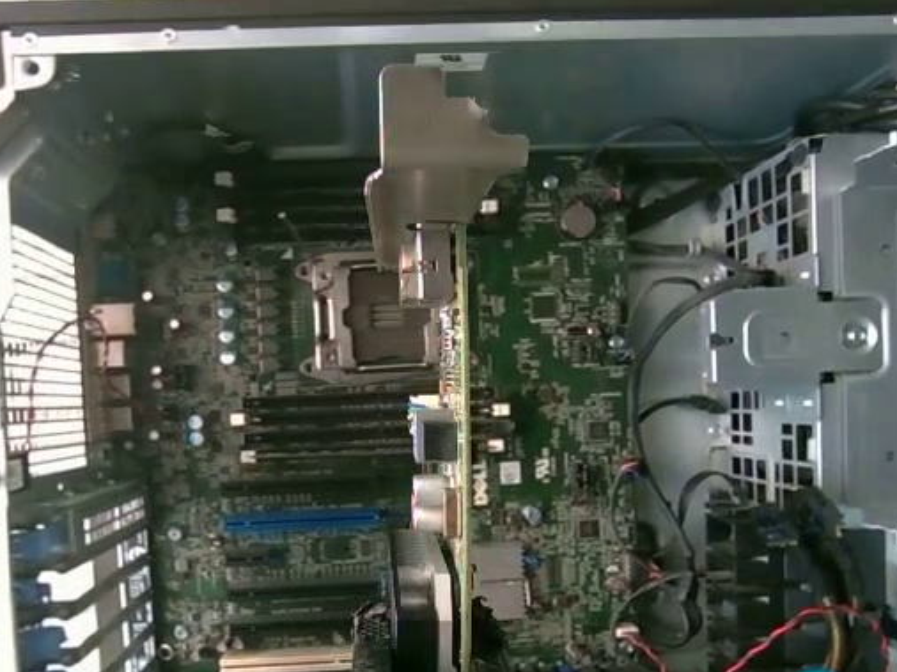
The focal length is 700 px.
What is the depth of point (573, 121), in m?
0.36
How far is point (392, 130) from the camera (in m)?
0.12
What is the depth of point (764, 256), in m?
0.38
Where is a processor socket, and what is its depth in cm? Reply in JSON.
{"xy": [371, 341], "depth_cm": 40.4}
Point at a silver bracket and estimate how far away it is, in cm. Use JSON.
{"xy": [777, 337], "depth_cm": 33.4}
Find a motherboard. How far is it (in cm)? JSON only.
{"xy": [280, 367], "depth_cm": 40.5}
